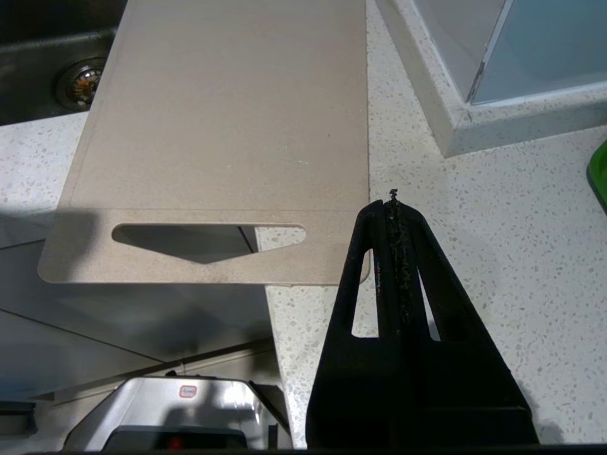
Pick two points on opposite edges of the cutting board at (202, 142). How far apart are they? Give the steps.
True size: about 24.7 cm
Endpoints: (79, 142), (367, 142)
Apparent size = 367 - 79 = 288 px
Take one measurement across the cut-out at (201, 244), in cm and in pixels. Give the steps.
True size: about 13.4 cm
Endpoints: (125, 244), (293, 244)
Apparent size = 293 - 125 = 168 px
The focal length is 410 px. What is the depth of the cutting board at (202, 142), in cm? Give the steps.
Depth = focal length * true size / apparent size = 410 * 24.7 / 288 = 35.2 cm
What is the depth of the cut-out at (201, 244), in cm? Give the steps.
Depth = focal length * true size / apparent size = 410 * 13.4 / 168 = 32.7 cm
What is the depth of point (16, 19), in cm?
65.1
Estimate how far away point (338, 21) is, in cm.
39.8
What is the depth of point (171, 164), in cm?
33.7
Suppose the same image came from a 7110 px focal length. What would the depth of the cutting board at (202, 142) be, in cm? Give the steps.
Depth = focal length * true size / apparent size = 7110 * 24.7 / 288 = 609.8 cm
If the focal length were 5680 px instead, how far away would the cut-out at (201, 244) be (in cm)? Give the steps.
Depth = focal length * true size / apparent size = 5680 * 13.4 / 168 = 453.0 cm
